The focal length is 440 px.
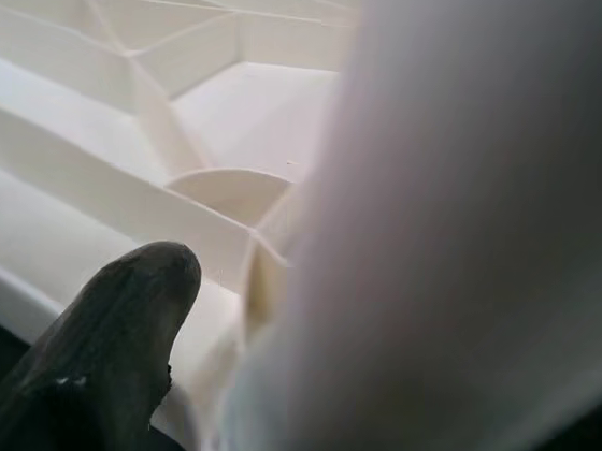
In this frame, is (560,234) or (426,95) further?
(426,95)

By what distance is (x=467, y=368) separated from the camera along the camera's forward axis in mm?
73

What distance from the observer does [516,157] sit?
79 mm

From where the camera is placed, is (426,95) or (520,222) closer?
(520,222)

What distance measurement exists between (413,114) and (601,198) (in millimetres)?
47

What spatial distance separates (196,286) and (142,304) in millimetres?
27

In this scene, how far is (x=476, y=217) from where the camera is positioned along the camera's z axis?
80 mm

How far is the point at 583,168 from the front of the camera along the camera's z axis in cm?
7.2

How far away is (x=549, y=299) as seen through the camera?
0.240ft

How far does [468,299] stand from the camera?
7.7cm

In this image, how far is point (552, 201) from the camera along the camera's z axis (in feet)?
0.24

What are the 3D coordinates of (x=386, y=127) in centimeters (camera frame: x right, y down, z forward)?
(2.2, -2.6, 11.3)

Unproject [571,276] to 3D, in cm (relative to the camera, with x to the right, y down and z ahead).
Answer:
(4.4, 0.8, 7.2)

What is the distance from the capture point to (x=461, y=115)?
0.09m

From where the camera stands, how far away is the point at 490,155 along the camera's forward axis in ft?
0.27

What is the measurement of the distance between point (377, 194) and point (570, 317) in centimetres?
4.6

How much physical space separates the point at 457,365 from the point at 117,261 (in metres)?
0.06

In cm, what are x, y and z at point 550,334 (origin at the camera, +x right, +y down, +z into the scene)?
(4.0, 1.8, 7.2)
